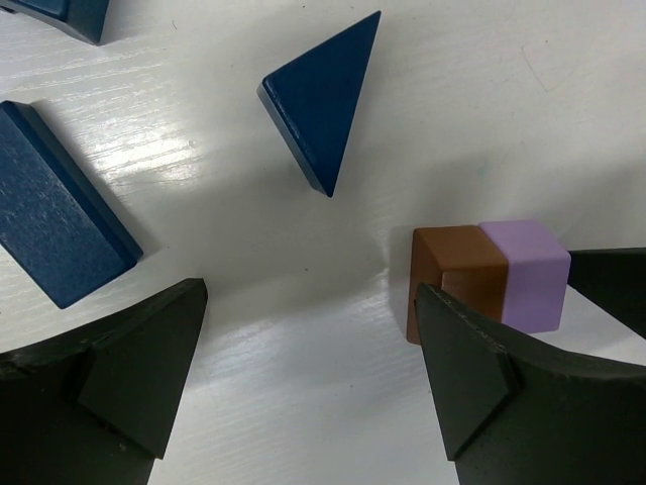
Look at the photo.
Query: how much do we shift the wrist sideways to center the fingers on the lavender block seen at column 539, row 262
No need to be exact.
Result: right by 4 inches
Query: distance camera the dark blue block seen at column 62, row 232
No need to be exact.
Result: 5 inches
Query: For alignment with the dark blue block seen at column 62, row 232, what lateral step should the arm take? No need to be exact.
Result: left by 3 inches
